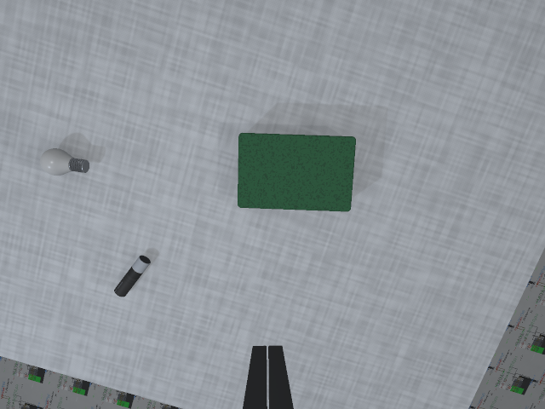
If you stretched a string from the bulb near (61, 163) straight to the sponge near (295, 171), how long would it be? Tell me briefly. Looks like 9.3 inches.
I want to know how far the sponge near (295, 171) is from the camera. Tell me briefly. Roughly 12.4 inches.
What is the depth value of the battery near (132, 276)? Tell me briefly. Somewhere near 14.2 inches.
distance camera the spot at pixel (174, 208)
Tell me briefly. The depth is 14.2 inches.
